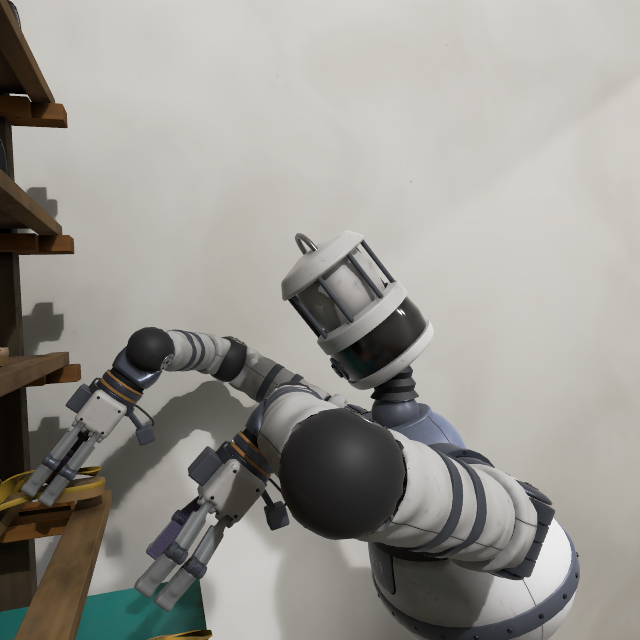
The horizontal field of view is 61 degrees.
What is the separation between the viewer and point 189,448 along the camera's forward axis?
1221 millimetres

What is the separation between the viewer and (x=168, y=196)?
3.963 feet

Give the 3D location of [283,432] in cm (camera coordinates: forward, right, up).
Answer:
(41.2, -2.8, -8.6)

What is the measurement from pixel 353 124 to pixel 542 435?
0.970 m

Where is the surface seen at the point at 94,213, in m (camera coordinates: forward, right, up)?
(1.165, -0.485, 0.229)

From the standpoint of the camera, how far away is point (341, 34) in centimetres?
132.2

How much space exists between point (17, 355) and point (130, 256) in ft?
1.200

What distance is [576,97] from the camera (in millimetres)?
1518

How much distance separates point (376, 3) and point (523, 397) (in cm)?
108.7

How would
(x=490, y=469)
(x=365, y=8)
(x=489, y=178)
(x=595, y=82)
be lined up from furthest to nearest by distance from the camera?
1. (x=595, y=82)
2. (x=489, y=178)
3. (x=365, y=8)
4. (x=490, y=469)

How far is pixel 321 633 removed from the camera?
1309 mm

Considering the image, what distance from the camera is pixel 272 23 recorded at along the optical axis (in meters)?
1.274

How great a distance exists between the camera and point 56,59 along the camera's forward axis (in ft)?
3.752

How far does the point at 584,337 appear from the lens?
5.008 feet

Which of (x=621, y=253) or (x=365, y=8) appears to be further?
(x=621, y=253)

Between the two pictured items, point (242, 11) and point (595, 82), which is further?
point (595, 82)

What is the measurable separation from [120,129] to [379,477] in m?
1.086

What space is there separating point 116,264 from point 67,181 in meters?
0.199

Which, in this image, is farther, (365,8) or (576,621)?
(576,621)

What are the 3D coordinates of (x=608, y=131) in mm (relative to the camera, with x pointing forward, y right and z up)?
(1549, 825, 539)

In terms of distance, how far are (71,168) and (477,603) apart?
1100 millimetres

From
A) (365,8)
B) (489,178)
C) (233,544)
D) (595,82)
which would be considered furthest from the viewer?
(595,82)

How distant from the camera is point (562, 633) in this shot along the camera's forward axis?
150.6cm
